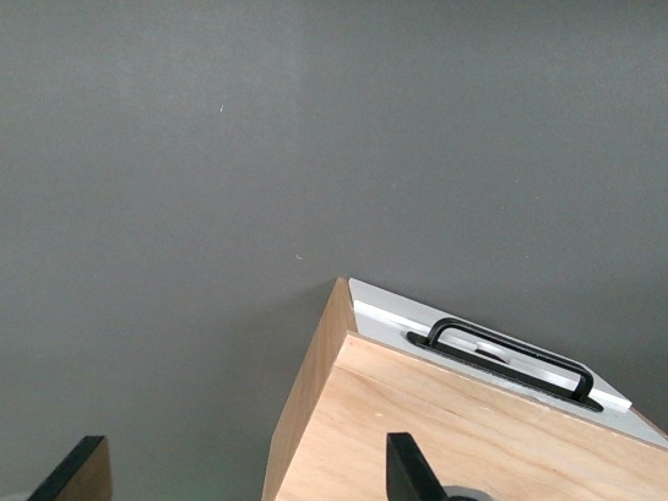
Query: Check the distance from my fingertips to the black handle located at [585, 385].
Result: 41.2 centimetres
Query: Q: lateral offset of the light wooden box located at [541, 458] from the end effector's fingertips.
Result: 24.3 centimetres right
Query: i need the depth for the light wooden box located at [541, 458]
Result: 42.0 centimetres
